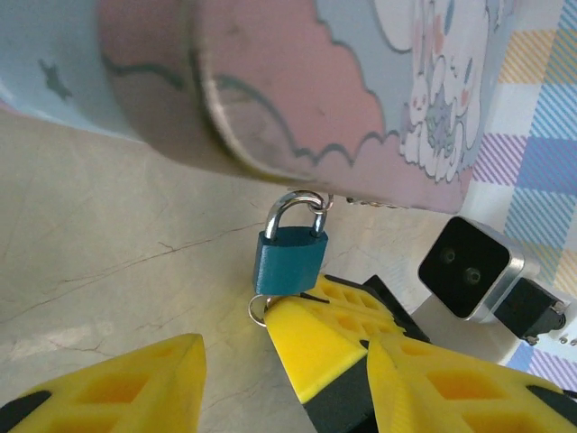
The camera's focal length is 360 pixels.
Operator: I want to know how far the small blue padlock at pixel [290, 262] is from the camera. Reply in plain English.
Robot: Measured from the camera, the small blue padlock at pixel [290, 262] is 12.2 cm away.
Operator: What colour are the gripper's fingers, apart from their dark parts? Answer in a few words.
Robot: Bright yellow
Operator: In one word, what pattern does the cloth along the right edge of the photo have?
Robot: Checked
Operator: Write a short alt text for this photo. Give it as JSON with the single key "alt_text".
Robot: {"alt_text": "A robot gripper near a small padlock hanging from a pastel box with cartoon characters on it"}
